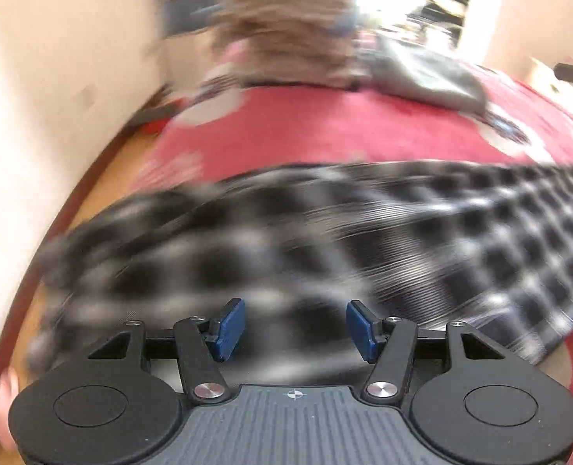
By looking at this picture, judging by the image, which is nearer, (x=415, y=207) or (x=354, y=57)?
(x=415, y=207)

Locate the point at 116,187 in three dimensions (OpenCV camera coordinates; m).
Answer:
(-0.644, -0.172, 0.963)

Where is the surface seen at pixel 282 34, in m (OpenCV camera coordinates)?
(-0.008, -0.288, 0.354)

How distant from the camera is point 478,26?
1.219 meters

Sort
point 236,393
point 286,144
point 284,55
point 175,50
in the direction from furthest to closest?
1. point 175,50
2. point 284,55
3. point 286,144
4. point 236,393

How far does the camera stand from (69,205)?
2.796 ft

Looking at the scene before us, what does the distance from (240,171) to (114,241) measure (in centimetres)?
14.2

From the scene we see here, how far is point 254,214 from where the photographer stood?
0.748ft

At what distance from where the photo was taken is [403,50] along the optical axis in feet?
1.596

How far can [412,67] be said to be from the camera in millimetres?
435

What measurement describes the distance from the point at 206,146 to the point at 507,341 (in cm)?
36.2

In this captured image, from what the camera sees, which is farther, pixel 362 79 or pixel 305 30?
pixel 362 79

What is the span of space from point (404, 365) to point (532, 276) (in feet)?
0.827

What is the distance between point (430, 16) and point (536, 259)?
2.233 meters

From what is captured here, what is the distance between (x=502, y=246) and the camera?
0.755 feet

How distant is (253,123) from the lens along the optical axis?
34.9 cm

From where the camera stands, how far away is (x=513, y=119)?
17.87 inches

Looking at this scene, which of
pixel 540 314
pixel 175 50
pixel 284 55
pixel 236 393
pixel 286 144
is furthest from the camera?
pixel 175 50

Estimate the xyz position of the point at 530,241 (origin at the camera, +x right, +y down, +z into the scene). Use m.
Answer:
(0.267, 0.008, 0.236)

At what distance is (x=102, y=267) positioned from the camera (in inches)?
7.64

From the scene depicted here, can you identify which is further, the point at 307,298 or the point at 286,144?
the point at 286,144

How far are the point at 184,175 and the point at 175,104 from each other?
113.2 centimetres

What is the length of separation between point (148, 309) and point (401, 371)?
16.9cm
